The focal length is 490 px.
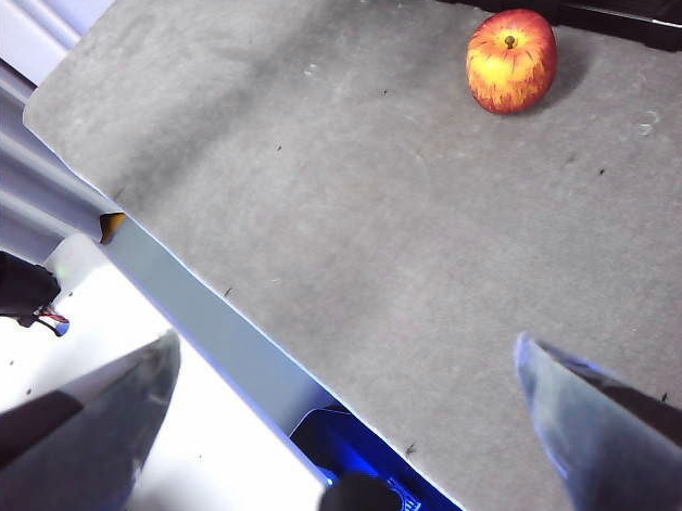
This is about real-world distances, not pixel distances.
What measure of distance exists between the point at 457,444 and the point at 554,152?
234 mm

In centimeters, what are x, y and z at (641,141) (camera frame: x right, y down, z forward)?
(22.4, -8.5, 36.2)

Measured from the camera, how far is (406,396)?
355mm

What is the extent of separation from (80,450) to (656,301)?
33.9cm

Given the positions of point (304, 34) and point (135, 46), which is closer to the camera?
point (304, 34)

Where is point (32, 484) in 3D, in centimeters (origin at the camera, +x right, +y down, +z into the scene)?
(-4.9, 3.6, 7.8)

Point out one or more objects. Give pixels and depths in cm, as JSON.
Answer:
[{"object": "apple", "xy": [512, 60], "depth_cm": 36.1}]

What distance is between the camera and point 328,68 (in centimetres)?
52.5

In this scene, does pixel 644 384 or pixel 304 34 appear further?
pixel 304 34

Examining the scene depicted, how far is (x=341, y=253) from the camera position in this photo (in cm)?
42.6

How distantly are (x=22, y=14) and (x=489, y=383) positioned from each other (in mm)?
1327

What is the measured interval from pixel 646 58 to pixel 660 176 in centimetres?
11.0

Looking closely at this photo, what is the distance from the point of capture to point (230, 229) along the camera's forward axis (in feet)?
1.599

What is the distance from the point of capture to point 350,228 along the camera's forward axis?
1.419ft

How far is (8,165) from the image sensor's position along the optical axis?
141.8 centimetres

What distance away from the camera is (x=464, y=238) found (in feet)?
1.268

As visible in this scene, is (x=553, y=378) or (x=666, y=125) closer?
(x=553, y=378)

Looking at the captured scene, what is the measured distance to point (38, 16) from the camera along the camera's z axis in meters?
1.160
